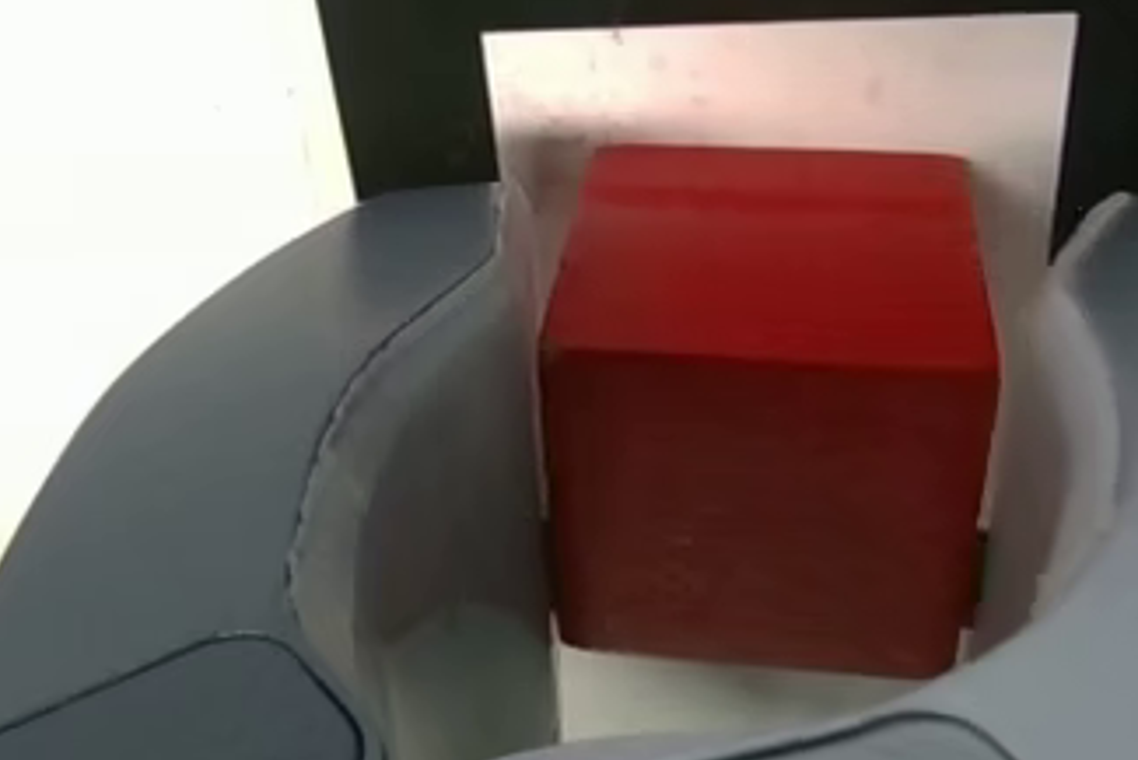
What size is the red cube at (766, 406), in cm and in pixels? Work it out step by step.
Real size ≈ 5.4 cm
Endpoints: (758, 661), (776, 150)
Apparent size = √((776 − 758)² + (661 − 150)²) = 511 px
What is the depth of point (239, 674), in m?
0.074
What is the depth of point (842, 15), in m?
0.140
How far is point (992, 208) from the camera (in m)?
0.150
